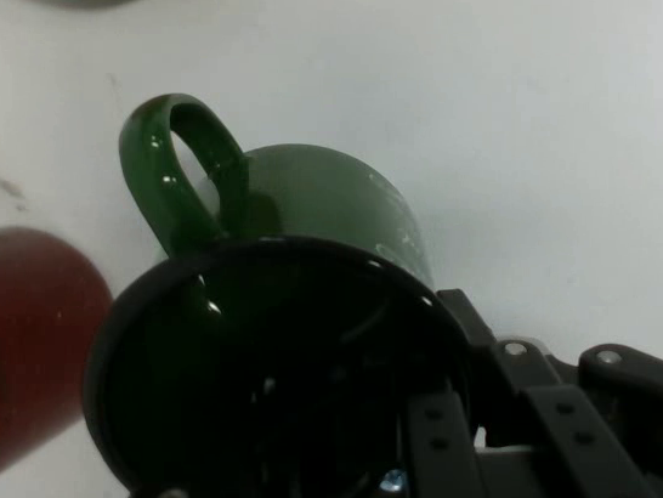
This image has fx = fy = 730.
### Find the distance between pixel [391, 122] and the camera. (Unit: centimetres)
25.9 centimetres

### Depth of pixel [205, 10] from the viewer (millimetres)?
267 millimetres

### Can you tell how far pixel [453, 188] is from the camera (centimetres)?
25.8 centimetres

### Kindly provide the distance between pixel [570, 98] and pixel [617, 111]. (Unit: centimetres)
1.6 centimetres

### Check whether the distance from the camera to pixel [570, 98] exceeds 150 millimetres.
yes

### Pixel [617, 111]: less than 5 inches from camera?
no

